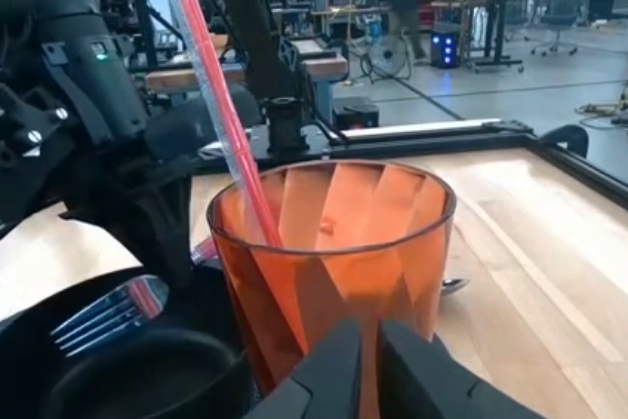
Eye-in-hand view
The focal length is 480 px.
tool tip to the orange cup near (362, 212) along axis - 10.6 cm
